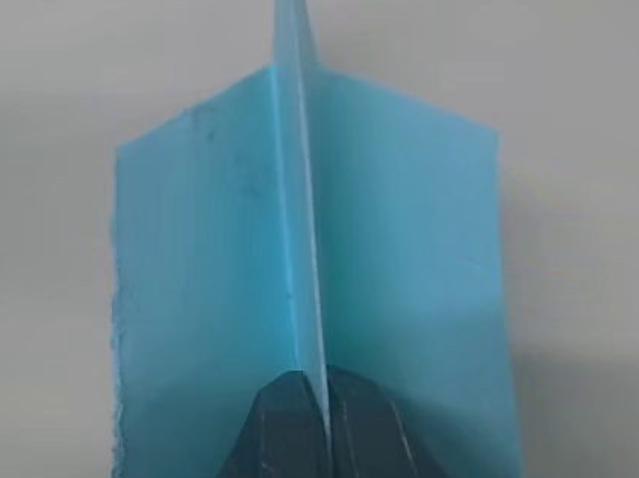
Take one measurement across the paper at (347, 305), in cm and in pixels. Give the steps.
True span ≈ 6.6 cm
Edges: (113, 322), (502, 295)
Apparent span = √((502 − 113)² + (322 − 295)²) = 390 px
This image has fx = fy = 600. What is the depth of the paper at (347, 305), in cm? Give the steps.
Depth = focal length × true span ÷ apparent span = 600 × 6.6 ÷ 390 = 10.2 cm
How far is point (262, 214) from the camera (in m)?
0.11
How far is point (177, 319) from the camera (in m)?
0.10
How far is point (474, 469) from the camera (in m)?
0.09
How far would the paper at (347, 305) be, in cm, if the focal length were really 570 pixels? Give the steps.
Depth = focal length × true span ÷ apparent span = 570 × 6.6 ÷ 390 = 9.6 cm
